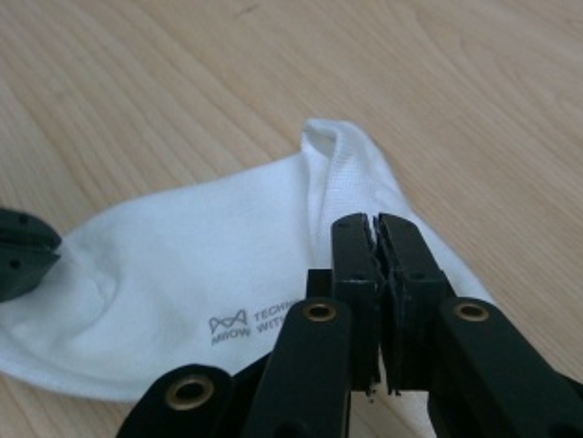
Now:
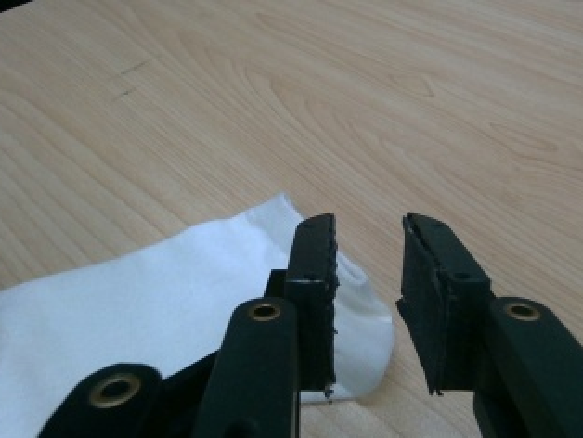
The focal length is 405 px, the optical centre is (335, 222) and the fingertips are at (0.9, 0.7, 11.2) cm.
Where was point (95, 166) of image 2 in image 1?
[215, 89]
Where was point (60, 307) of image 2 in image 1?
[171, 225]
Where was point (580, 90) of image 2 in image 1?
out of view
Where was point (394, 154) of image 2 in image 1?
[576, 119]
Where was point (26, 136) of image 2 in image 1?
[141, 48]
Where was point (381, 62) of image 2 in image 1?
[555, 2]
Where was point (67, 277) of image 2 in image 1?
[174, 197]
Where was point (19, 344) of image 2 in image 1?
[138, 260]
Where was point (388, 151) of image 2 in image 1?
[568, 113]
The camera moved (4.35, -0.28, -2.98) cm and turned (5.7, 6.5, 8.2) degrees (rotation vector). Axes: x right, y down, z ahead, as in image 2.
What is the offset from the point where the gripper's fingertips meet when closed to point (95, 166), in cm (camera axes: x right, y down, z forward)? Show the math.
Same point in image 1: (215, 89)
Lens distortion: small
Without the rotation = (215, 89) rotated by (-5.7, -6.5, -8.2) degrees = (151, 149)
Parallax in x = 151 - 95 = 56 px
Pixels from centre = 151 - 335 = -184 px
Depth = (focal length * move right - pixels from centre * move ahead) / parallax = (405 * 4.35 - (-184) * (-2.98)) / 56 = (1761.75 - 548.32) / 56 = 1213.43 / 56 = 21.7 cm
Right of the camera = (x - centre x) * depth / focal length = (95 - 335) * 21.7 / 405 = -12.9 cm
Down from the camera = (y - centre y) * depth / focal length = (166 - 222) * 21.7 / 405 = -3.0 cm
From the fingertips = (right, down, depth) - fingertips = (-12.9, -3.0, 21.7) - (0.9, 0.7, 11.2) = (-13.8, -3.7, 10.5) cm
Between the fingers? no
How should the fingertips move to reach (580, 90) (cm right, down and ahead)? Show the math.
Same point in image 1: out of view, so can't triangulate
Estimated depth ~ 23.8 cm
Right of the camera ~ 14.5 cm
Down from the camera ~ -7.9 cm
From the fingertips = (right, down, depth) - fingertips = (14.5, -7.9, 23.8) - (0.9, 0.7, 11.2) = (13.6, -8.6, 12.6) cm
Between the fingers? no
